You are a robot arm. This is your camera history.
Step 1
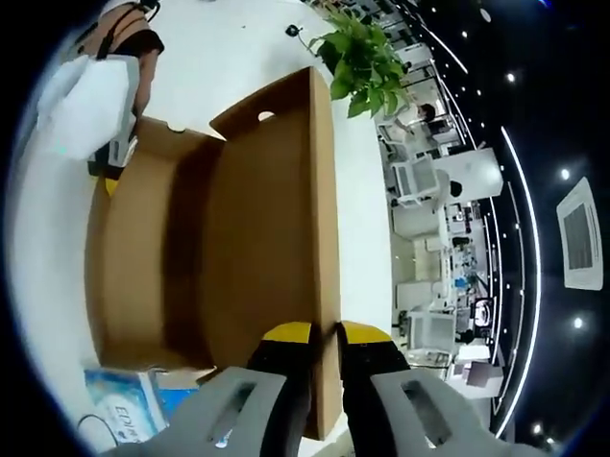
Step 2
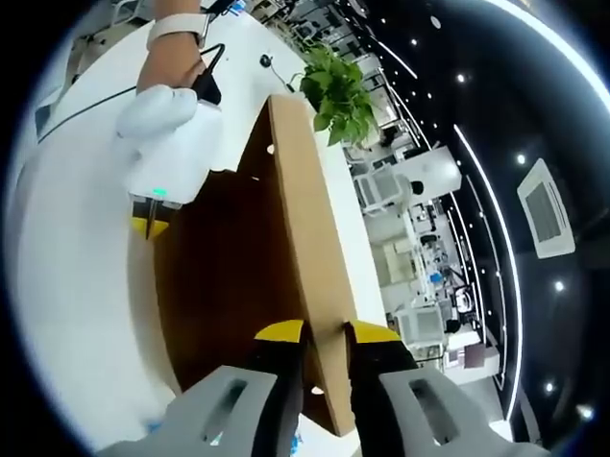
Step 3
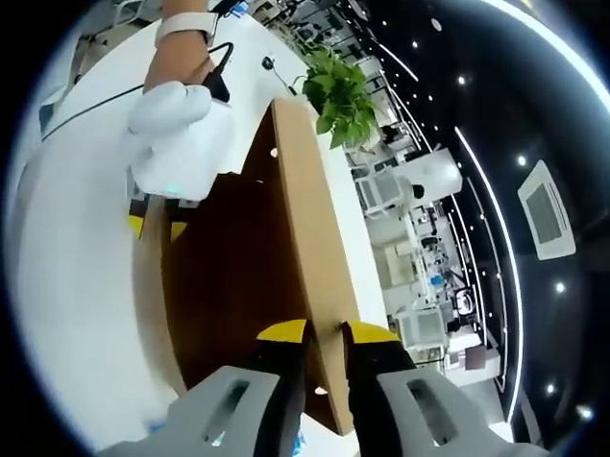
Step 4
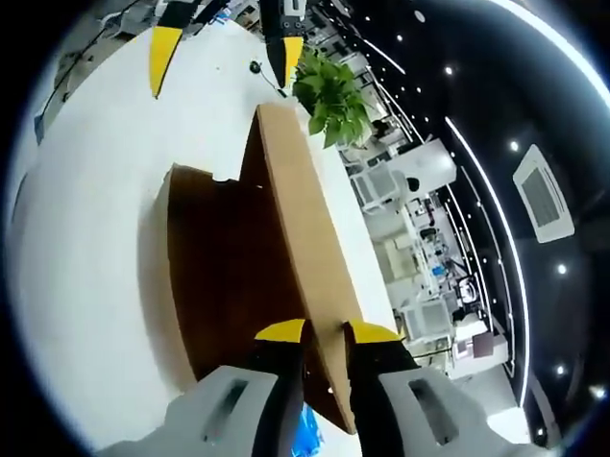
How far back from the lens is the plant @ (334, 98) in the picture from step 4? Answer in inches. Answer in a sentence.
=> It's about 20.3 inches away.
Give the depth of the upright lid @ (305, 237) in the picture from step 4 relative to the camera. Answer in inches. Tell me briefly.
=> About 5.1 inches from the camera.
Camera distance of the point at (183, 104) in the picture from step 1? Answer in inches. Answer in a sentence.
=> It's roughly 10.8 inches from the lens.
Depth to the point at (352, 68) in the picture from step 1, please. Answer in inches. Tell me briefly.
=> Roughly 15.0 inches.
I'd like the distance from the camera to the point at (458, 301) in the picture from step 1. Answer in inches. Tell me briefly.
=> Approximately 142.0 inches.
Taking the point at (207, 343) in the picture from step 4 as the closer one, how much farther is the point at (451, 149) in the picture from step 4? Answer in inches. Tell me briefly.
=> Something like 140.9 inches.
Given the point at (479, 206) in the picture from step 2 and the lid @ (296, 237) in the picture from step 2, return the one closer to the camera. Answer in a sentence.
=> The lid @ (296, 237) in the picture from step 2 is closer.
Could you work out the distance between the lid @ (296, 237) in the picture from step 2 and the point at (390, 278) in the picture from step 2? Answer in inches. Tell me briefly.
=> Estimated: 160.7 inches.
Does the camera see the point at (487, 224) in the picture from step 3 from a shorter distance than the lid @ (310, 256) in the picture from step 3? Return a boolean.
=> False
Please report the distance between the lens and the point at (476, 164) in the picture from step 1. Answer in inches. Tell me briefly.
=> Around 132.7 inches.
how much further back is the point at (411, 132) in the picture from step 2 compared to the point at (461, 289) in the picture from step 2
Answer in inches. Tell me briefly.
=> By about 100.9 inches.
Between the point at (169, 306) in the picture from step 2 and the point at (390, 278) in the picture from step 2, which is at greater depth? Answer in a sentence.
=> The point at (390, 278) in the picture from step 2 is further away.
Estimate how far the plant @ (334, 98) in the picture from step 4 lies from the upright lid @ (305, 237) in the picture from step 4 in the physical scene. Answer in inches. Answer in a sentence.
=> I'd say 22.1 inches.
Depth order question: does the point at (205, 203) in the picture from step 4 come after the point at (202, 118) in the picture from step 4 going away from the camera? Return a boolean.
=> False
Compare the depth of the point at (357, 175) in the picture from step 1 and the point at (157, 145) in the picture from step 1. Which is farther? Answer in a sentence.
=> The farther one is the point at (357, 175) in the picture from step 1.
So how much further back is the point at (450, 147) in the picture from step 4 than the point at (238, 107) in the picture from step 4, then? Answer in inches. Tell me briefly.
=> Something like 130.2 inches.
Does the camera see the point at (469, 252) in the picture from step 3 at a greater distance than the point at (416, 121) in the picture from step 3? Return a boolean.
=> False
